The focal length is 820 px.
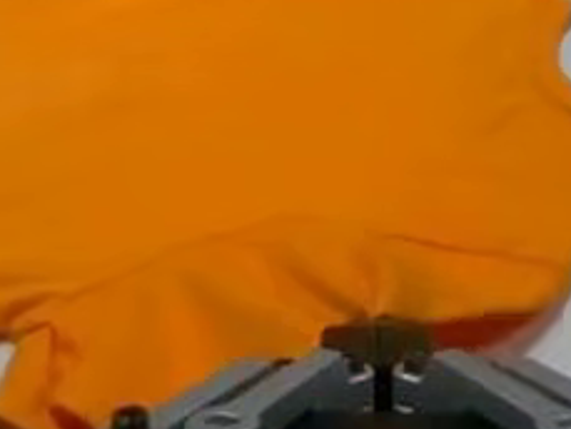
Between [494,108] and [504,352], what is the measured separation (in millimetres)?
159

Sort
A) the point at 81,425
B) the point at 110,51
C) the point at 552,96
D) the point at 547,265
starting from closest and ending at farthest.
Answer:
the point at 81,425
the point at 547,265
the point at 552,96
the point at 110,51

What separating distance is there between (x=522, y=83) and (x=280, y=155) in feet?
0.426

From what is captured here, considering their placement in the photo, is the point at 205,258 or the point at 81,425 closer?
the point at 81,425

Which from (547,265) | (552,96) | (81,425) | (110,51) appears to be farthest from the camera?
(110,51)

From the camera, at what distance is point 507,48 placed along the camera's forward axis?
43.4 cm

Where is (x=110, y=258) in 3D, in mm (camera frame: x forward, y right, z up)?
(323, -67, -16)

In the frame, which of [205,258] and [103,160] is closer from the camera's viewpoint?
[205,258]

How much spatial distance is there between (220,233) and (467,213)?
97mm

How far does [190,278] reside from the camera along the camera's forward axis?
0.291m

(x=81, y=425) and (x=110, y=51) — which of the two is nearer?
(x=81, y=425)

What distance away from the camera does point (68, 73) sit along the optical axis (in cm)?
47.6

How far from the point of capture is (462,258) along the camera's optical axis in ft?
0.945

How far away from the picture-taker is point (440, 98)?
399 millimetres

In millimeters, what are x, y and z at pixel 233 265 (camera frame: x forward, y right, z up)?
(296, -18, -18)

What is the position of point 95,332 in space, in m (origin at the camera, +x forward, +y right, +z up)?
(0.275, -0.062, -0.038)

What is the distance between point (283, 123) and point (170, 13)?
183mm

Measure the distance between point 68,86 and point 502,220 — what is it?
0.863ft

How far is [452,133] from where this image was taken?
1.216ft

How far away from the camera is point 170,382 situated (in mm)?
260

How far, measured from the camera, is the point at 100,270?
0.318m

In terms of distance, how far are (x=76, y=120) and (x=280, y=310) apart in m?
0.197

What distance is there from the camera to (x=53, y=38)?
0.524m
